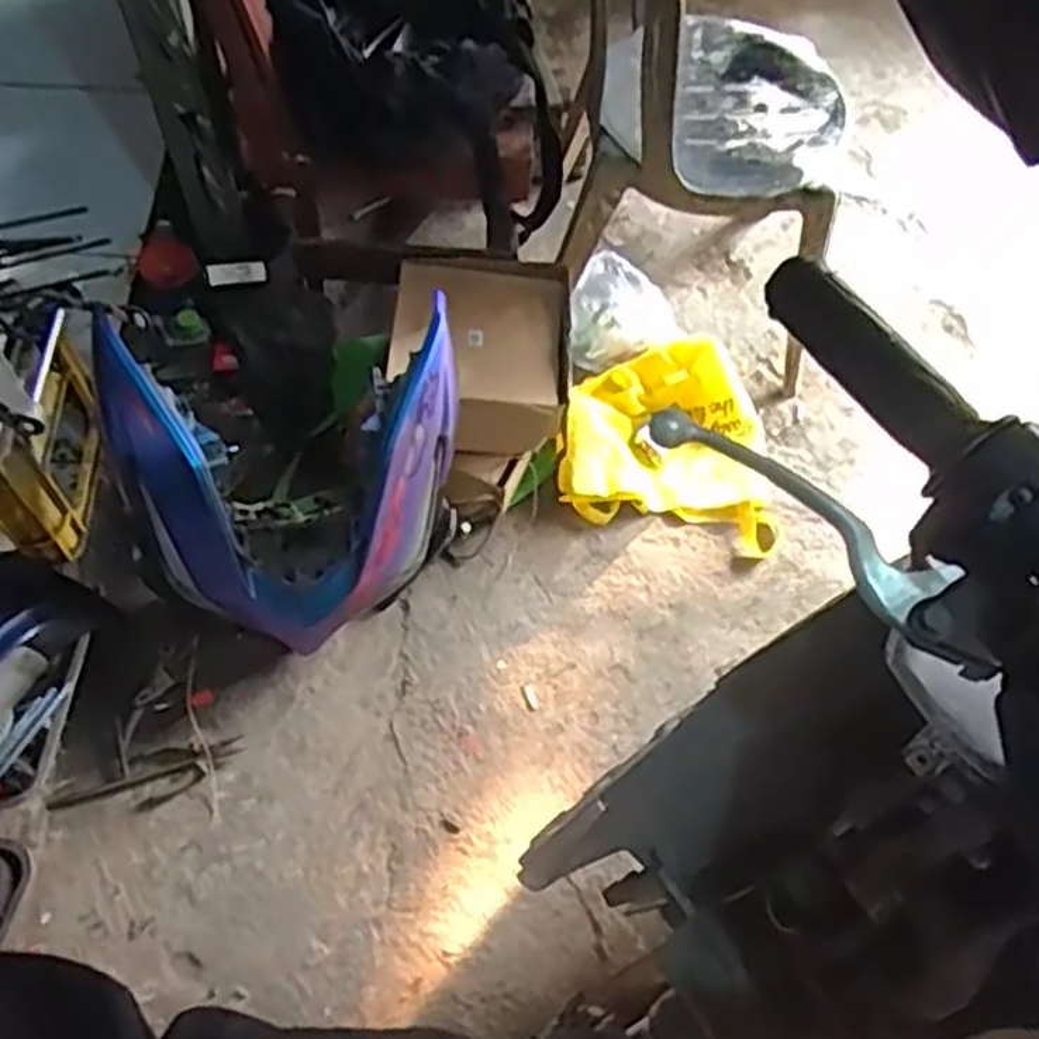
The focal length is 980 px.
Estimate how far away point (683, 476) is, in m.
1.59
